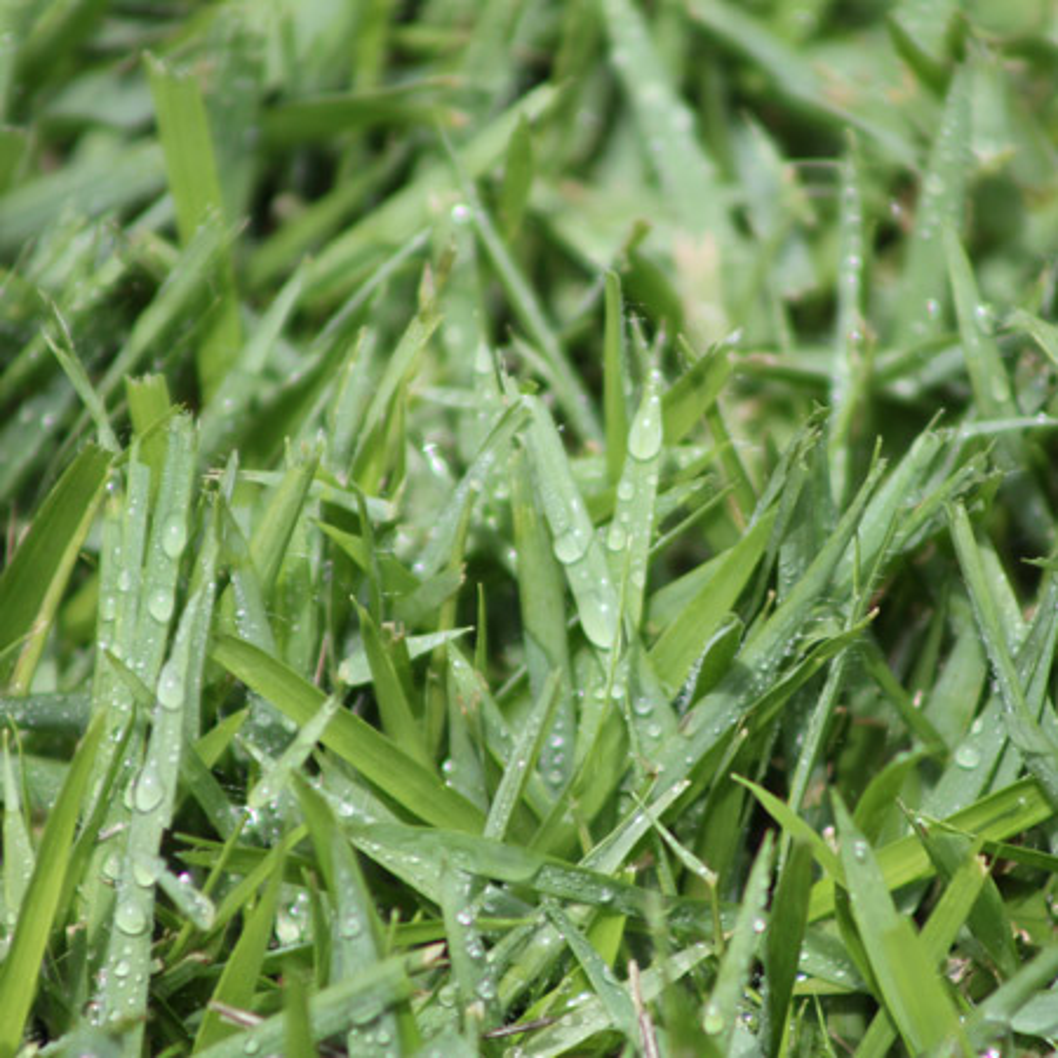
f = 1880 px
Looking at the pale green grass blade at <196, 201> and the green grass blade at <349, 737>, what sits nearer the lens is the green grass blade.
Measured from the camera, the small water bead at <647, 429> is 16.4cm away.
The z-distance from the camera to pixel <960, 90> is 19.9cm.
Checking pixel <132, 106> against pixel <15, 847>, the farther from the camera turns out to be pixel <132, 106>.
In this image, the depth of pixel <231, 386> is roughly 18.5cm.
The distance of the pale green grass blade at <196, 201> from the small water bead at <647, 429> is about 5.8cm.
